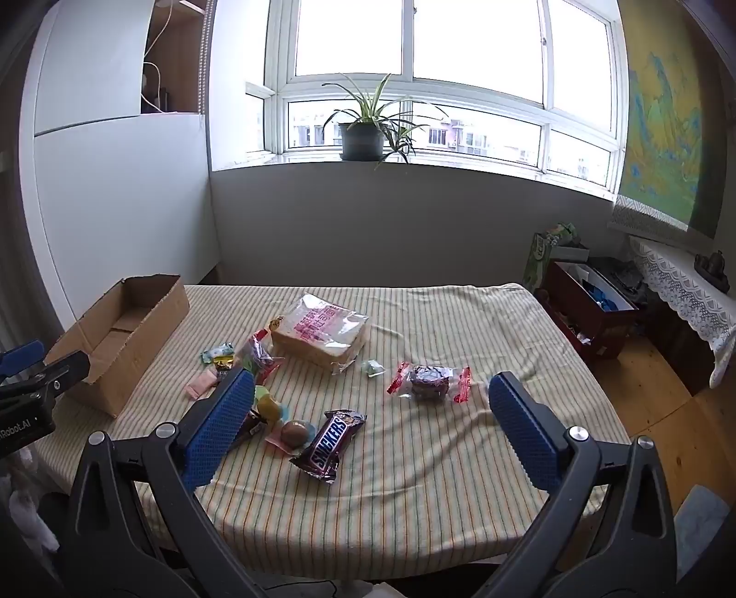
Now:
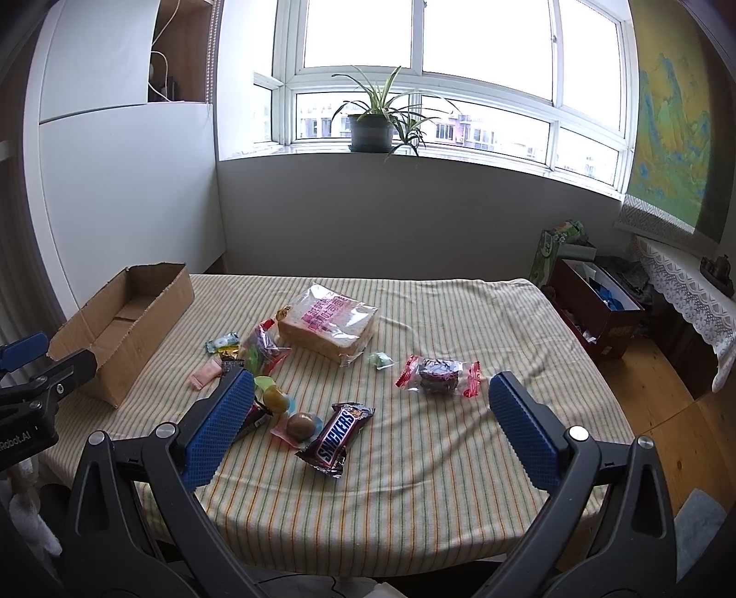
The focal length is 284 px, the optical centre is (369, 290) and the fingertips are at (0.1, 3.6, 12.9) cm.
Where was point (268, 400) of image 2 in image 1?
[262, 409]
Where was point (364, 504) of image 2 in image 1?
[357, 509]
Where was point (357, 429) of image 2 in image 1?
[349, 436]
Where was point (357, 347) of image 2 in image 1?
[349, 355]
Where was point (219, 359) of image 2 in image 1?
[214, 369]
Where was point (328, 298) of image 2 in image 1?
[320, 307]
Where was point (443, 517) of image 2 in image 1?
[436, 521]
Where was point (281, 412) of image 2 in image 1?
[275, 420]
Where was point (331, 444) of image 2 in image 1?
[324, 450]
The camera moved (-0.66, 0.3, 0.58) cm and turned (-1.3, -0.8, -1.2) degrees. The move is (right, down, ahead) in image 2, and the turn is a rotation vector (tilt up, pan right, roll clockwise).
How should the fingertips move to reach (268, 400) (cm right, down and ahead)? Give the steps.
Same point in image 1: (262, 409)
Lens distortion: too large to triangulate
Depth: about 23.5 cm
Right of the camera: about -9.3 cm
Down from the camera: about 10.2 cm
Offset = (right, down, depth) - fingertips = (-9.3, 10.2, 23.5) - (0.1, 3.6, 12.9) = (-9.4, 6.6, 10.6) cm
Would closing now pinch that exact spot? no
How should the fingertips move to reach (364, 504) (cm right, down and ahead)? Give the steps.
Same point in image 1: (357, 509)
Lens distortion: too large to triangulate
Depth: about 17.7 cm
Right of the camera: about -0.4 cm
Down from the camera: about 17.0 cm
Offset = (right, down, depth) - fingertips = (-0.4, 17.0, 17.7) - (0.1, 3.6, 12.9) = (-0.5, 13.4, 4.8) cm
Would closing now pinch that exact spot? no
